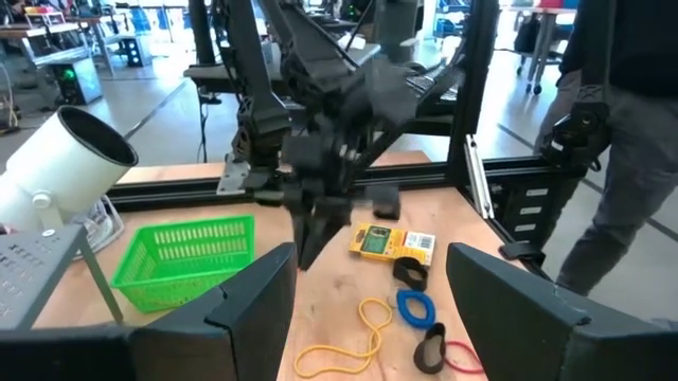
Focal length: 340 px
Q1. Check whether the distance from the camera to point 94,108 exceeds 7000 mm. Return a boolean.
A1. False

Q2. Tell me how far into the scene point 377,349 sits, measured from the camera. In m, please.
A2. Point 377,349 sits about 0.358 m away.

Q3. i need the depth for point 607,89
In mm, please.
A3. Approximately 627 mm.

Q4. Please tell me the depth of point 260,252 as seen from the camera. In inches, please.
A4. Looks like 19.5 in.

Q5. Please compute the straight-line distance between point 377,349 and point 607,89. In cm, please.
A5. roughly 63.7 cm

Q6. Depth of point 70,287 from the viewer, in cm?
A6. Somewhere near 43.6 cm.

